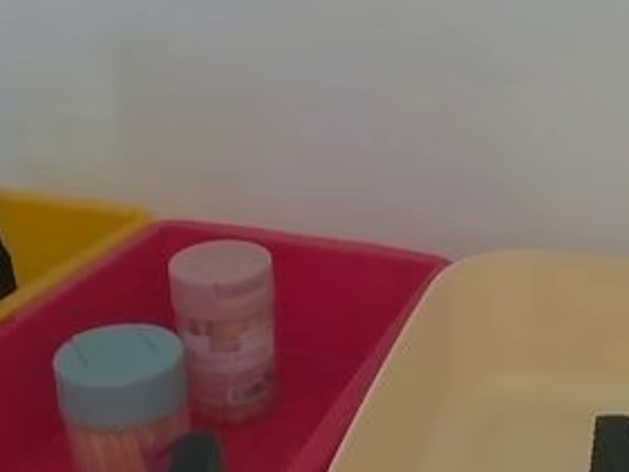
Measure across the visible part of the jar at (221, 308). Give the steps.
Physical span ~ 8.8 cm
Edge pixels: (219, 240), (225, 421)
Span in pixels = sqrt((225 - 219)**2 + (421 - 240)**2) = 181 px
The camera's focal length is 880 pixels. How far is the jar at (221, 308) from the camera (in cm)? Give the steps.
Distance = focal length * physical span / span in pixels = 880 * 8.8 / 181 = 42.8 cm
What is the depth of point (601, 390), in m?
0.445
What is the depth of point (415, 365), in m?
0.383
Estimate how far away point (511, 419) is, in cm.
43.6
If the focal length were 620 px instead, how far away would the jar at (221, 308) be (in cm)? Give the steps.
Distance = focal length * physical span / span in pixels = 620 * 8.8 / 181 = 30.1 cm
